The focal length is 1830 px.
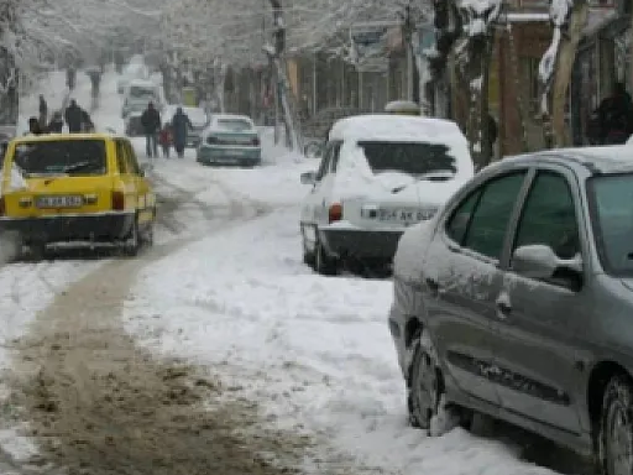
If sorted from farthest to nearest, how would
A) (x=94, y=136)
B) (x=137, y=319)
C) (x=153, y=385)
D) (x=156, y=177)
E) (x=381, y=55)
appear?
1. (x=381, y=55)
2. (x=156, y=177)
3. (x=94, y=136)
4. (x=137, y=319)
5. (x=153, y=385)

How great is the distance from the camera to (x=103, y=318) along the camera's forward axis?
611 inches

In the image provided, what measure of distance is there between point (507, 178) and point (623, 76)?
2759 centimetres

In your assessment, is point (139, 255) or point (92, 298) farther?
point (139, 255)

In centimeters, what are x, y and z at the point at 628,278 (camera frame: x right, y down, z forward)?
(124, 16, 734)

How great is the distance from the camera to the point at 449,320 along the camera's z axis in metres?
8.93

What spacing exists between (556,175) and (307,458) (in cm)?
183

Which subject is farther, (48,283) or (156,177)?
(156,177)

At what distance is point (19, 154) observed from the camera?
22.7 metres

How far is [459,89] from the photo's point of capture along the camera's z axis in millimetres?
39954

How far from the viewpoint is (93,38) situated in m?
68.0

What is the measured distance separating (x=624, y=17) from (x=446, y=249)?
86.9ft

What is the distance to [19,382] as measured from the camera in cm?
1145

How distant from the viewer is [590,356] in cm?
728

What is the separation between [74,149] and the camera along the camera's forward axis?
22752 mm

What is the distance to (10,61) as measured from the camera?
5285 centimetres

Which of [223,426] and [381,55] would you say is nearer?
[223,426]

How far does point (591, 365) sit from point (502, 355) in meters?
0.97

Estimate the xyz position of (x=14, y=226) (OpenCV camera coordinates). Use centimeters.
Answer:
(-371, -13, 2226)

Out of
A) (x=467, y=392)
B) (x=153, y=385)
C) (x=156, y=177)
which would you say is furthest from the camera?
(x=156, y=177)

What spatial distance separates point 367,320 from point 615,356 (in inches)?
312

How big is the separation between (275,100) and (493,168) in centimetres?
6236

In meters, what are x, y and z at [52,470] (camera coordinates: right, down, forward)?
(-1.22, 1.08, 8.41)
